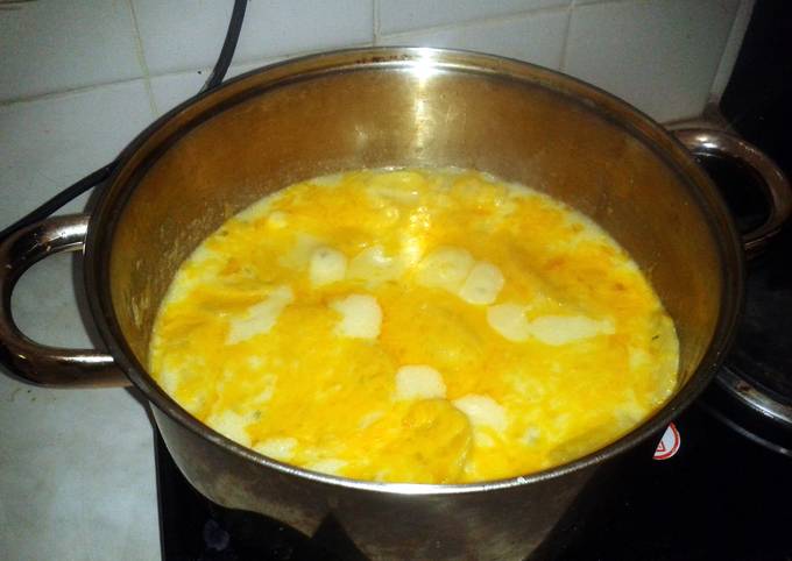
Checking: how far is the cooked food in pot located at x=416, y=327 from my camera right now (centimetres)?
48.6 centimetres.
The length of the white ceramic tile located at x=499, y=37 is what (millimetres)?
90 millimetres.
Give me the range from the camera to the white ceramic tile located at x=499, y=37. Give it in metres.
0.545 metres.
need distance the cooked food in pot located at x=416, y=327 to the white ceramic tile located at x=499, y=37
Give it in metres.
0.158 metres.
